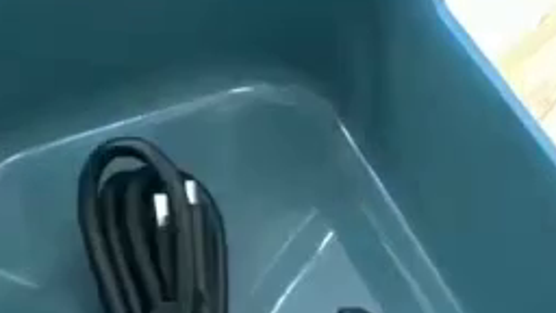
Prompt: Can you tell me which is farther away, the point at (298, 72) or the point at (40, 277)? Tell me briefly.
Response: The point at (298, 72) lies farther out.

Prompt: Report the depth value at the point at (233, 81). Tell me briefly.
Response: I'd say 20.5 cm.

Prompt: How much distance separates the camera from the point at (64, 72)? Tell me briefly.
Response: It's 17.7 cm away.

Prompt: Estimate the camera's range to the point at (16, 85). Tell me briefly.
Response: Its depth is about 17.0 cm.

